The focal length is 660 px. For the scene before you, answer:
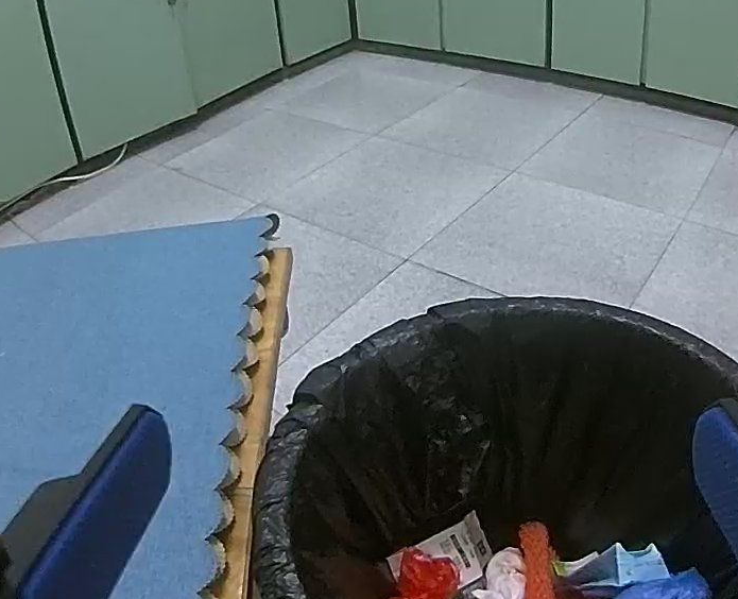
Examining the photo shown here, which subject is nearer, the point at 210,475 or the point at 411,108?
the point at 210,475

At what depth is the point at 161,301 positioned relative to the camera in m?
0.573

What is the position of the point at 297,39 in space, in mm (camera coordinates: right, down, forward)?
(-305, -1045, 2495)

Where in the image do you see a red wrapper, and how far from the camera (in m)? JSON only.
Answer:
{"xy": [421, 591], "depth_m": 0.472}

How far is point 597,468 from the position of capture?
0.507 metres

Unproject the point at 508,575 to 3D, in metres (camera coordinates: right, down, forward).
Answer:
(0.114, 0.241, 0.521)

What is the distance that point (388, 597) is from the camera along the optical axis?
0.472 m

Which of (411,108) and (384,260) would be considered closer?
(384,260)

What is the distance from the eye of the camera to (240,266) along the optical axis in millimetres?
601

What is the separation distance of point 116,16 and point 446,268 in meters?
1.359

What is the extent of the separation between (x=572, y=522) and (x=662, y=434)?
0.135 metres

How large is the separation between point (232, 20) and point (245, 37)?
105 millimetres

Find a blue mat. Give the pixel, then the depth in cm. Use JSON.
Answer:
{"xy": [47, 338], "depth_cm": 54.6}

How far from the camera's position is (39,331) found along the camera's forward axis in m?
0.553

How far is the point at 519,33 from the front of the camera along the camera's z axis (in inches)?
87.80

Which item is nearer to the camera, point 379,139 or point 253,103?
point 379,139

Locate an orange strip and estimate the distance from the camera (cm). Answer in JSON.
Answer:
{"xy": [539, 577], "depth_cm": 48.8}

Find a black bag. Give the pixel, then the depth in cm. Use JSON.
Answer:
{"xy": [515, 348], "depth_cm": 48.9}

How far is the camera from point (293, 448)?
1.316 feet

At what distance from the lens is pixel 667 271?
1.333 metres

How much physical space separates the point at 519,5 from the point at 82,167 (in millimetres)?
1658
